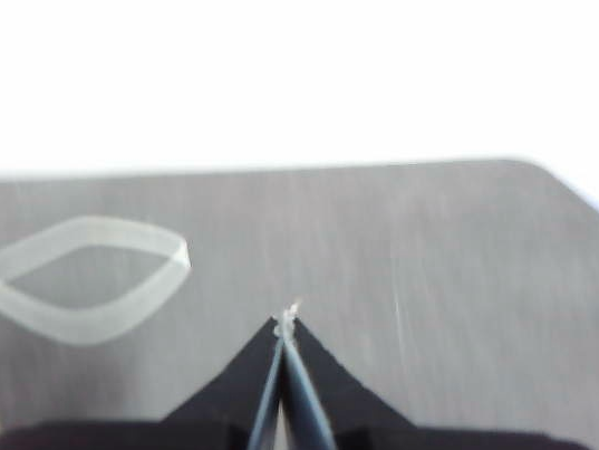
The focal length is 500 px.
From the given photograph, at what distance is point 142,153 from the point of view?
726mm

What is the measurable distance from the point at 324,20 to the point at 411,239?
307mm

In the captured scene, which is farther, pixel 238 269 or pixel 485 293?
pixel 238 269

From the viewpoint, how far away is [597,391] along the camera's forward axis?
0.38 meters

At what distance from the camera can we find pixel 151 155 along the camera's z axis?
729 millimetres

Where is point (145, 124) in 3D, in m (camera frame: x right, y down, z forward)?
(-0.216, -0.141, 0.705)

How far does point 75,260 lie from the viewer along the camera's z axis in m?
0.53

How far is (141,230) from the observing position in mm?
587

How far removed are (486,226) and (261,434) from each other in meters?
0.55

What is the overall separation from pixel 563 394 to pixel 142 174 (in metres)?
0.59

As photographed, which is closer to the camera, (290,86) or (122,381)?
(122,381)

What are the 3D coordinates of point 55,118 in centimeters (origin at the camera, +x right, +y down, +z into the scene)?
(-33.7, -14.6, 69.3)

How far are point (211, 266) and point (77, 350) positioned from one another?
154 mm

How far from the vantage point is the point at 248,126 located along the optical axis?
0.72 meters

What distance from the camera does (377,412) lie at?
0.09m

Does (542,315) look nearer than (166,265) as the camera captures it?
Yes

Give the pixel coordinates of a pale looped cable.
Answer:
(81, 278)

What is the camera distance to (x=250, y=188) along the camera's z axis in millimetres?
688
